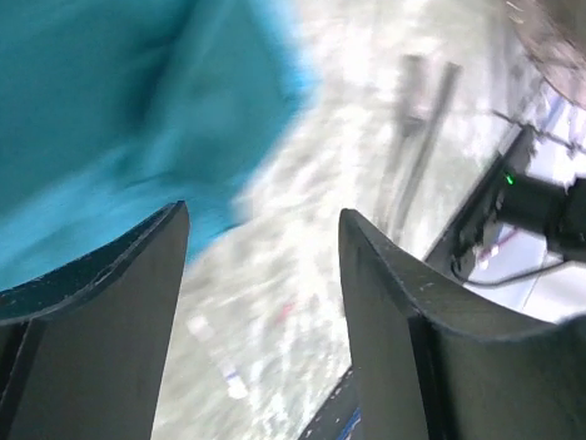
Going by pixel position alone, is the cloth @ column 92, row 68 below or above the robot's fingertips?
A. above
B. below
A
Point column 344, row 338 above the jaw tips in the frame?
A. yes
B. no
B
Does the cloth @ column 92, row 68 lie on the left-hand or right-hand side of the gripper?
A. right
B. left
B
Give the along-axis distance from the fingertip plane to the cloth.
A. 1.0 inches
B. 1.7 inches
B
